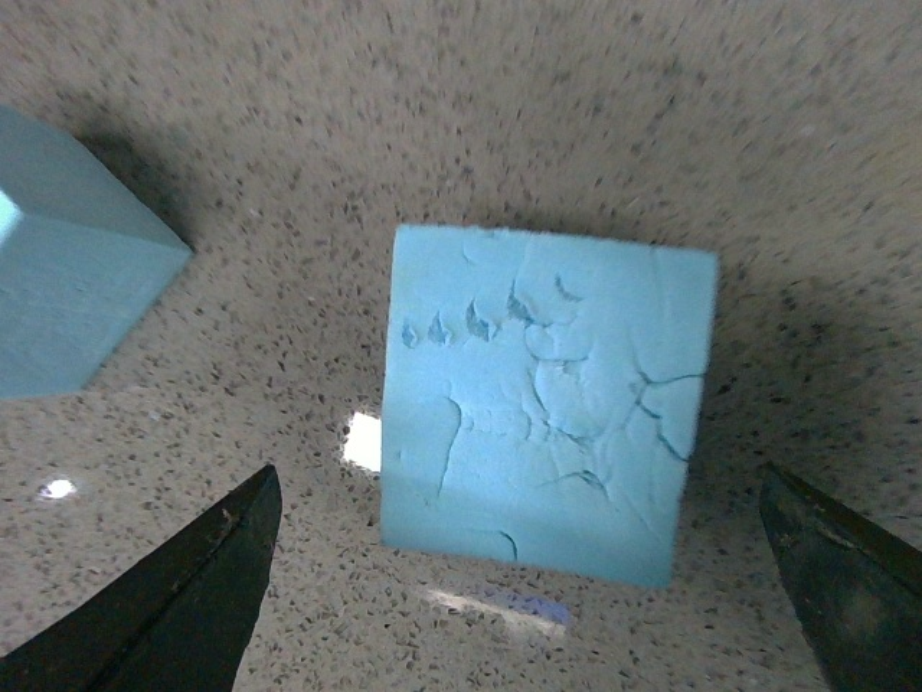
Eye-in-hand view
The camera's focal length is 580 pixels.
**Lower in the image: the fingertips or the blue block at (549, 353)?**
the fingertips

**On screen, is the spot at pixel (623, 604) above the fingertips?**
no

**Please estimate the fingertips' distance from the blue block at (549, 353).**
2.4 cm

